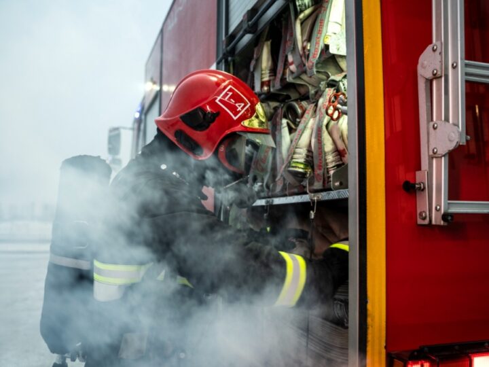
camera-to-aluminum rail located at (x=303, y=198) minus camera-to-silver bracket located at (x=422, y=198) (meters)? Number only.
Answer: 0.57
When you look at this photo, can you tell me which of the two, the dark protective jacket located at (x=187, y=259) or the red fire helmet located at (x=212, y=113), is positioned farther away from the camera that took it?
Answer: red fire helmet
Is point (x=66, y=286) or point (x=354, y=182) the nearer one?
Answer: point (x=354, y=182)
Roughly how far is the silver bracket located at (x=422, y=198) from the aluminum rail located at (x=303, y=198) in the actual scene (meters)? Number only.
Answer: 0.60
